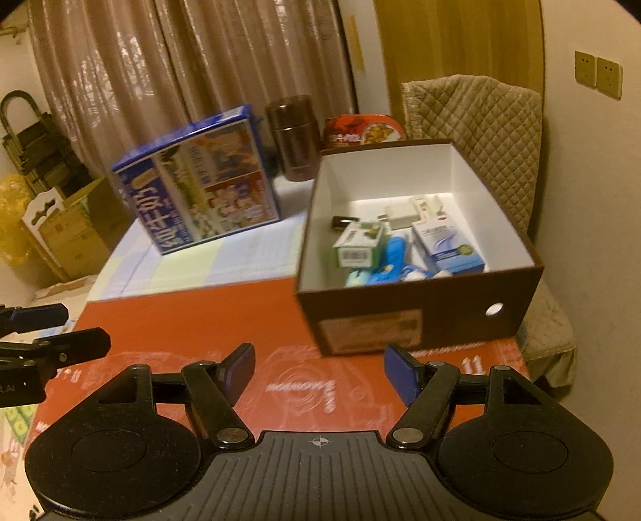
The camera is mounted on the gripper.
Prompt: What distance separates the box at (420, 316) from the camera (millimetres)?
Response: 283

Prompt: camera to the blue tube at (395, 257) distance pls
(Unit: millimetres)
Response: 401

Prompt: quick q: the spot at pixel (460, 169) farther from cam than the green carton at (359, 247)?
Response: yes

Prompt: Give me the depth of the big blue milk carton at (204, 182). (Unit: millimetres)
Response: 495

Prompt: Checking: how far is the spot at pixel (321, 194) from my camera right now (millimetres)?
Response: 458

